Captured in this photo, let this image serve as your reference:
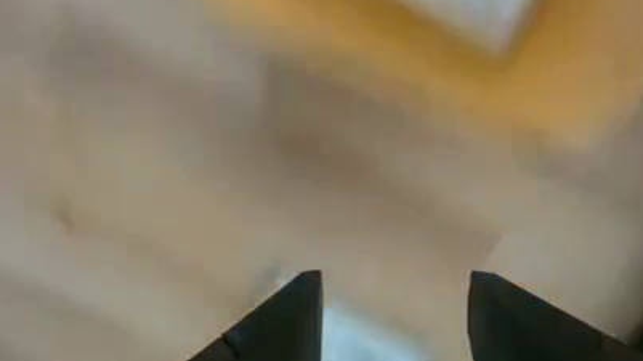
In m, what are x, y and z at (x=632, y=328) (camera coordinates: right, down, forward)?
(0.153, 0.072, 0.241)

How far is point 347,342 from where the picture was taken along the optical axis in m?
0.259

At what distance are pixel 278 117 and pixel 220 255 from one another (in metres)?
0.074

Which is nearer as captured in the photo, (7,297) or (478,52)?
(478,52)

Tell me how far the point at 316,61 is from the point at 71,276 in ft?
0.540

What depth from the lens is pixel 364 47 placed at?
221 mm

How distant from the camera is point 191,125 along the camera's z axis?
0.786ft

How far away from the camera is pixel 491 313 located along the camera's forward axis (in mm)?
88

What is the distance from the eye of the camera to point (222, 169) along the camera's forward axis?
0.243 metres

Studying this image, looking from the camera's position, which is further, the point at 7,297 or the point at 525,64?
the point at 7,297

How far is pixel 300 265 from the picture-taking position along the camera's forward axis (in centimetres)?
25.1

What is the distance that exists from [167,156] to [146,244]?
0.153ft

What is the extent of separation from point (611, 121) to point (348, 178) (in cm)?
11.6

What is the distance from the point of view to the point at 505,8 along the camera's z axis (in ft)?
0.685

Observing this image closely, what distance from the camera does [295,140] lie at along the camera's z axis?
0.235 m

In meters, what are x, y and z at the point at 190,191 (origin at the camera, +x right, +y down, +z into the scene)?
(-0.061, 0.006, 0.248)

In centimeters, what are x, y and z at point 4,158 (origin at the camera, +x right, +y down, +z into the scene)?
(-14.9, -1.0, 25.5)

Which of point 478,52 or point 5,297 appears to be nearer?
point 478,52

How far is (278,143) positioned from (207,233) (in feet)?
0.187

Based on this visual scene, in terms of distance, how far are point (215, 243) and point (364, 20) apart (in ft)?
0.405

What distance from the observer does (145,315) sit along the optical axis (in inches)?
10.59
